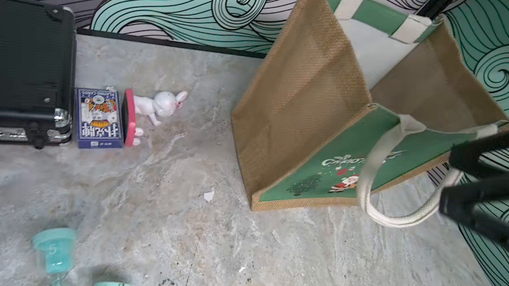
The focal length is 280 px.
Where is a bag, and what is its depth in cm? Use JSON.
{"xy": [324, 136], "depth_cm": 31.8}
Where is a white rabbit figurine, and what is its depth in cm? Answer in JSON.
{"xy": [165, 102], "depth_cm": 43.7}
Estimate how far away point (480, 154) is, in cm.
22.4
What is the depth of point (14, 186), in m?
0.346
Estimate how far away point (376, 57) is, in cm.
43.4
